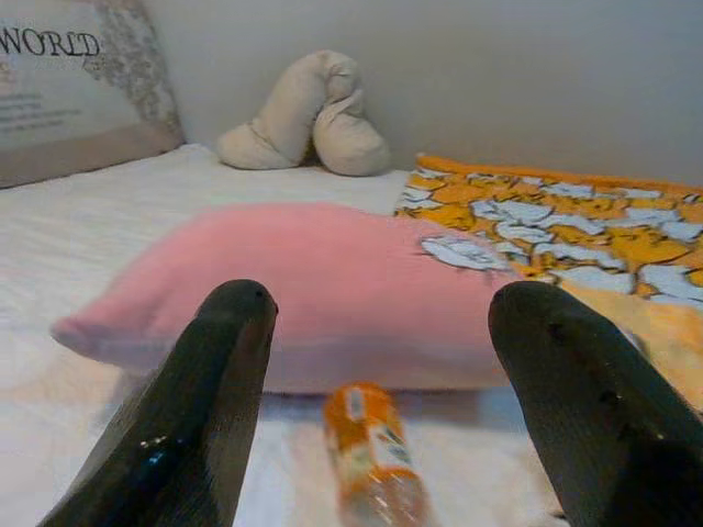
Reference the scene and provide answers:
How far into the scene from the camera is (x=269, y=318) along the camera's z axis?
0.336ft

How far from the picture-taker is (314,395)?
38.8 centimetres

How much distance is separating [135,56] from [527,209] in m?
1.111

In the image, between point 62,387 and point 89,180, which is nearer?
point 62,387

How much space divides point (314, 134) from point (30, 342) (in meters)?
0.859

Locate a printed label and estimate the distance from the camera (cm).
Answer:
[371, 453], 27.3 cm

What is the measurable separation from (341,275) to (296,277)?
0.115 feet

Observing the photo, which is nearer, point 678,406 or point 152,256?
point 678,406

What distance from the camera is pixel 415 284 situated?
346 mm

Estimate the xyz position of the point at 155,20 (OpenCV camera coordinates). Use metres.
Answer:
(-0.555, -0.688, 1.283)

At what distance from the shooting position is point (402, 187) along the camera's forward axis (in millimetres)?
1068

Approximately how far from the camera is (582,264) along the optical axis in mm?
678

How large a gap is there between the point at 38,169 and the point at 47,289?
0.574 m

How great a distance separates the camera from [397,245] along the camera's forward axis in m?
0.379

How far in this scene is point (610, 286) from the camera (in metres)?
0.608

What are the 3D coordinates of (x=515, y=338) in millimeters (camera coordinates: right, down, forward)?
(34, 16, 92)

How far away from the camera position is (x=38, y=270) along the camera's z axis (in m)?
0.590

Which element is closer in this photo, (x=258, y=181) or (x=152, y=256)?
(x=152, y=256)
